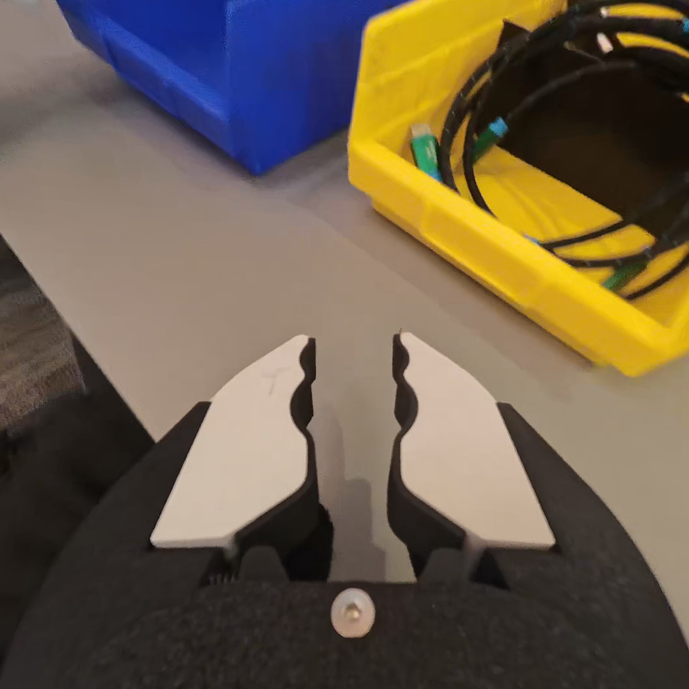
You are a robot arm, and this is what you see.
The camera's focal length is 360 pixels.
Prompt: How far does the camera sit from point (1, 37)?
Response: approximately 36.5 cm

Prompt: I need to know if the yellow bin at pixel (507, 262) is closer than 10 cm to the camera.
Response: no

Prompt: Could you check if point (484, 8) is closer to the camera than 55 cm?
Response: yes

